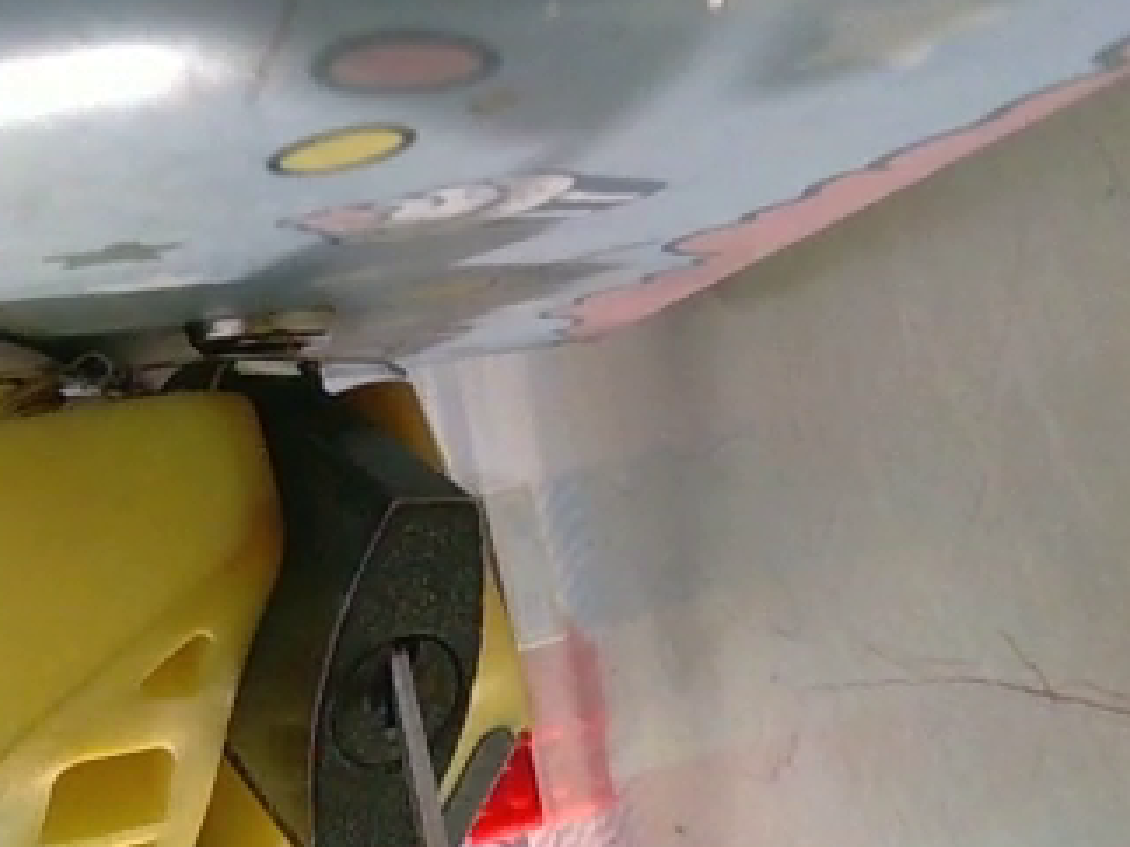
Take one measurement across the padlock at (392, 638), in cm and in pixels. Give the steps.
Real size ~ 1.8 cm
Edge pixels: (256, 630), (479, 644)
Size in the image = sqrt((479 - 256)**2 + (644 - 630)**2) = 223 px
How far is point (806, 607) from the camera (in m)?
0.165
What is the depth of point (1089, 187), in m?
0.088
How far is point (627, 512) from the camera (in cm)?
25.2
